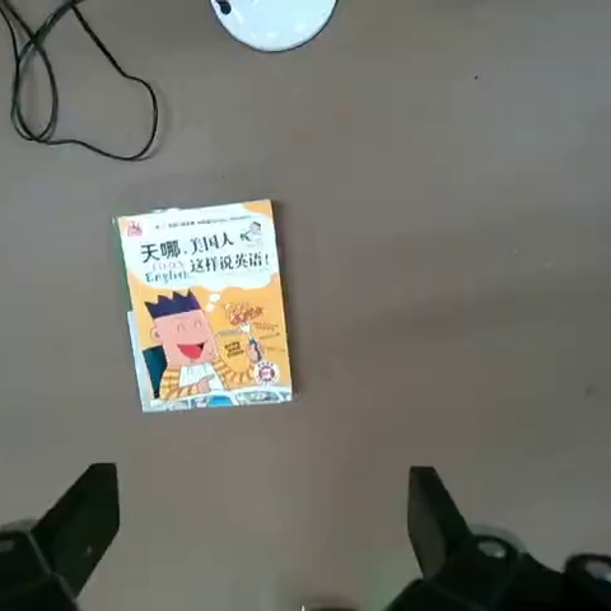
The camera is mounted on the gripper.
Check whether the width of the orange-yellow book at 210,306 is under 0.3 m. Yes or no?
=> Yes
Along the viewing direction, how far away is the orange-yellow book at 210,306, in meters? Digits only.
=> 0.575
